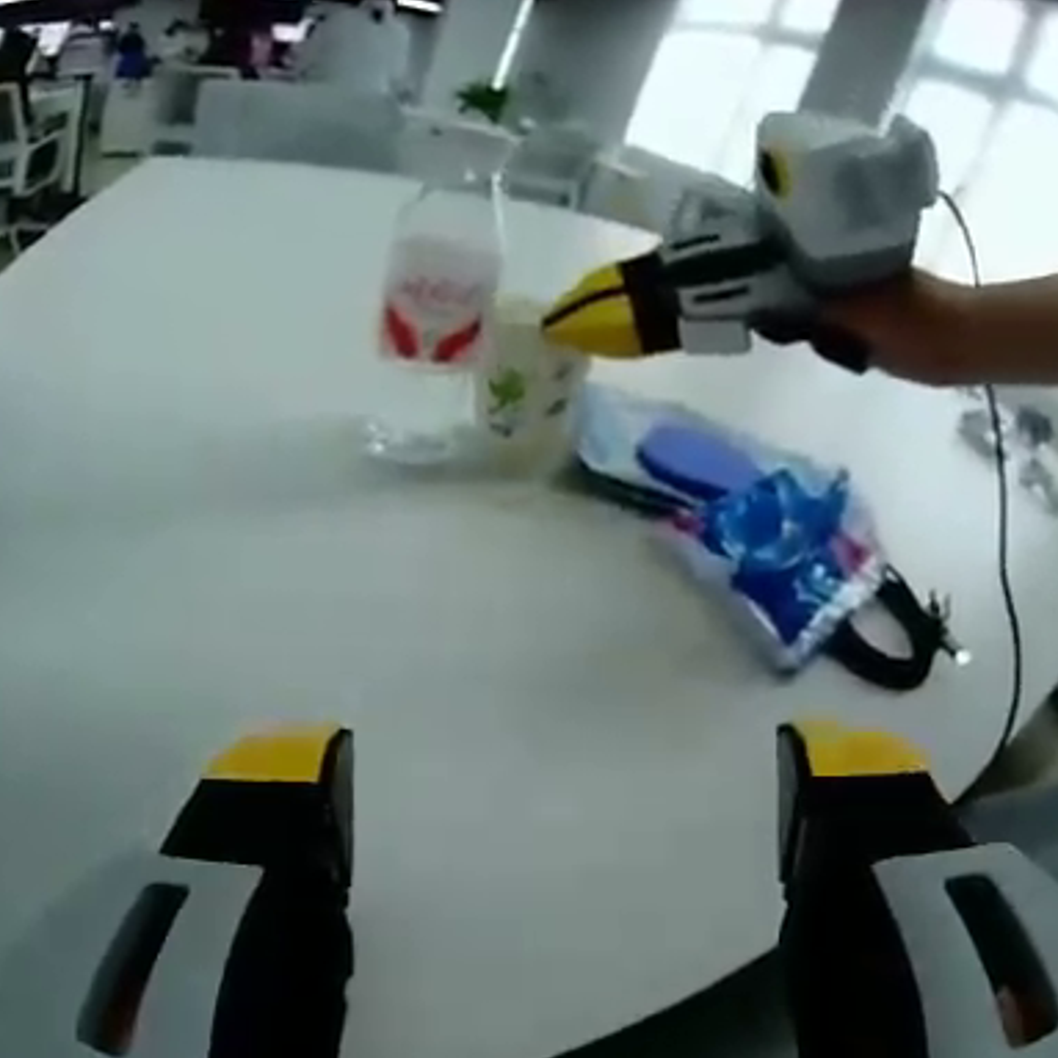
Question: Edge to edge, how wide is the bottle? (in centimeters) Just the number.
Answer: 5.2

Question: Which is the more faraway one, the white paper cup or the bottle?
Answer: white paper cup

